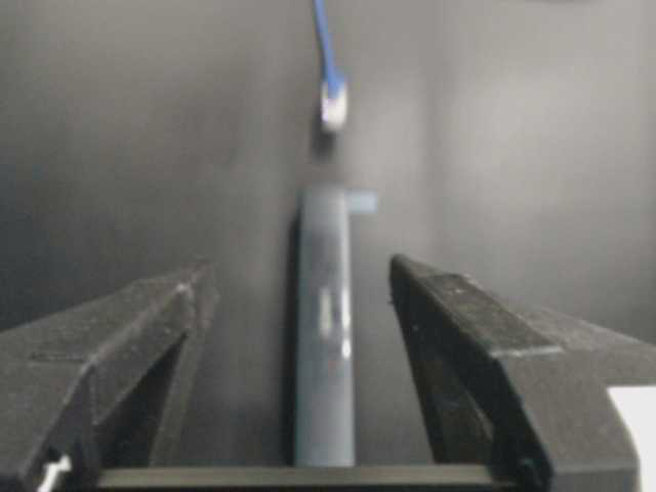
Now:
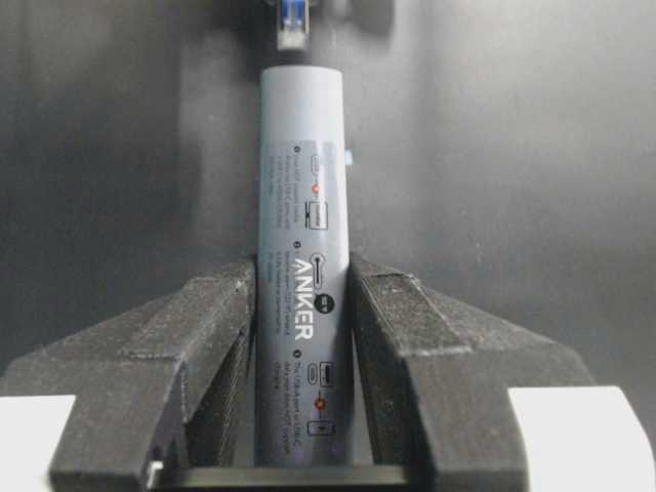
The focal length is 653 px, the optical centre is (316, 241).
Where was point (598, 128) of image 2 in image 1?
[570, 194]
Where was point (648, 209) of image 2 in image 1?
[615, 254]
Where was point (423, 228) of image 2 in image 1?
[434, 266]
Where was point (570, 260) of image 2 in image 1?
[555, 294]
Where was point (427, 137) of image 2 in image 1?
[436, 200]
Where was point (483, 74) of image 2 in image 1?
[478, 155]
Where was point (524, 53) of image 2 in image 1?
[509, 141]
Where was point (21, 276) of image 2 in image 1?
[110, 287]
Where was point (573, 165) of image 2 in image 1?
[553, 222]
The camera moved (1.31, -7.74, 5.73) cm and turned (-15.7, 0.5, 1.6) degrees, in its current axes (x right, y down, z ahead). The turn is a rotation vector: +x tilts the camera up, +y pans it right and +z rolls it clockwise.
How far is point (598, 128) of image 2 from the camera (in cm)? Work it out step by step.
Same point in image 1: (570, 194)
Lens distortion: small
With the camera's turn undone = (570, 194) rotated by (15.7, -0.5, -1.6) degrees = (575, -1)
Parallax in y = -1 - 128 = -129 px
Pixels from centre = -1 - 241 = -242 px
Depth = (focal length * move down - pixels from centre * move ahead) / parallax = (653 * (-7.74) - (-242) * 5.73) / (-129) = (-5054.22 - (-1386.66)) / (-129) = -3667.56 / (-129) = 28.4 cm
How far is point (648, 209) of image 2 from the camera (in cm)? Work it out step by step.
Same point in image 1: (615, 254)
Lens distortion: small
With the camera's turn undone = (615, 254) rotated by (15.7, -0.5, -1.6) degrees = (616, 63)
Parallax in y = 63 - 209 = -146 px
Pixels from centre = 63 - 241 = -178 px
Depth = (focal length * move down - pixels from centre * move ahead) / parallax = (653 * (-7.74) - (-178) * 5.73) / (-146) = (-5054.22 - (-1019.94)) / (-146) = -4034.28 / (-146) = 27.6 cm
